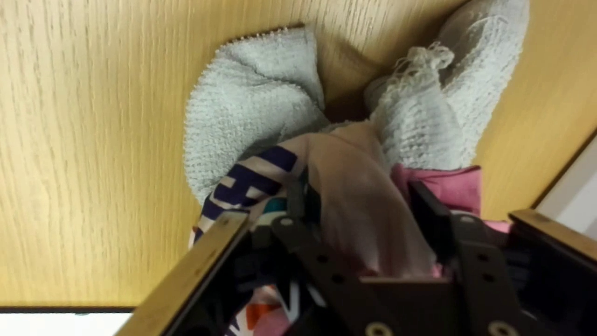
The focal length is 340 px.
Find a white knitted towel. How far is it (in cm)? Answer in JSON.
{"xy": [255, 101], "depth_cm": 18.7}
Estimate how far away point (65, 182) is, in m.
0.206
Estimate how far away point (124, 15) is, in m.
0.172
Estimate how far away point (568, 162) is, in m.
0.298
